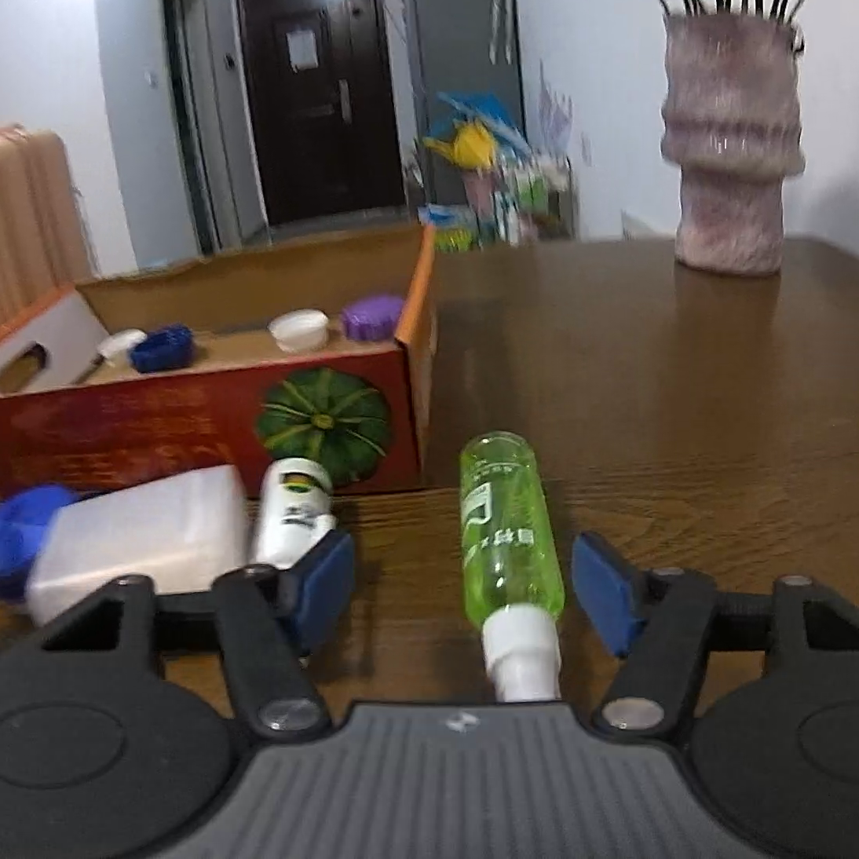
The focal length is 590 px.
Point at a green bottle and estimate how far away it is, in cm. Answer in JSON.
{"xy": [513, 584], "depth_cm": 17.3}
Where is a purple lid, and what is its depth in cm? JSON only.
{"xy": [369, 318], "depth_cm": 40.7}
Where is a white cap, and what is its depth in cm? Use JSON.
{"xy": [522, 641], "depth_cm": 15.6}
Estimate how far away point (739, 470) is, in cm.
25.0
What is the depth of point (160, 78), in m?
2.69
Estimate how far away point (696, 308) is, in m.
0.42
